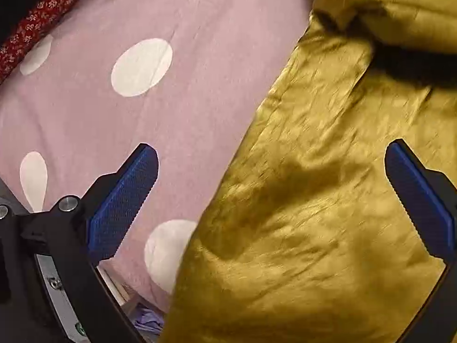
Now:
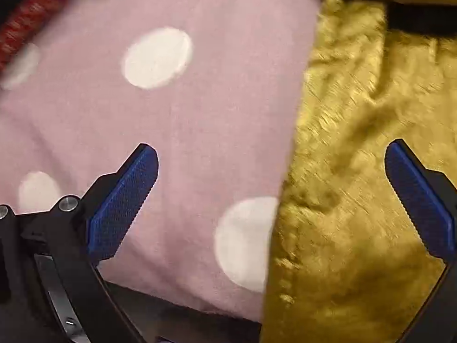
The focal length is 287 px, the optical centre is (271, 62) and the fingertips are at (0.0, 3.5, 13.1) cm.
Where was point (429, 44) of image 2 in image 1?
[415, 96]
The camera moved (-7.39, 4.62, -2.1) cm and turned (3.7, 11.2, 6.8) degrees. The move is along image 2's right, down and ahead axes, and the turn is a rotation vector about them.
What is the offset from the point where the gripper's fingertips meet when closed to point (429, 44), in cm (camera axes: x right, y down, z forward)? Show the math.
Match in image 1: (415, 96)
Lens distortion: too large to triangulate
Estimated depth ≈ 24.4 cm
Right of the camera ≈ 15.2 cm
Down from the camera ≈ -1.8 cm
Offset = (right, down, depth) - fingertips = (15.2, -1.8, 24.4) - (0.0, 3.5, 13.1) = (15.2, -5.3, 11.3) cm
Would the fingertips close on that exact spot? no
